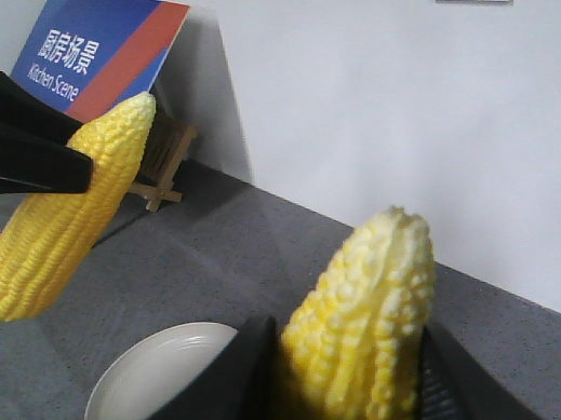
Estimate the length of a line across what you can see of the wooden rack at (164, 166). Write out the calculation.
Actual size: about 17.9 cm
Opposite edges: (149, 210), (180, 121)
Apparent size = sqrt((180 - 149)^2 + (210 - 121)^2) = 94 px
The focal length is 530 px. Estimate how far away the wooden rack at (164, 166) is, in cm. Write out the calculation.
Distance from the camera = focal length * actual size / apparent size = 530 * 17.9 / 94 = 100.9 cm
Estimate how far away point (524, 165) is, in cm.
57.9
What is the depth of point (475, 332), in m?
0.631
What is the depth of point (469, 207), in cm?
66.6
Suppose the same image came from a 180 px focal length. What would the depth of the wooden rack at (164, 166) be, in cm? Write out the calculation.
Distance from the camera = focal length * actual size / apparent size = 180 * 17.9 / 94 = 34.3 cm
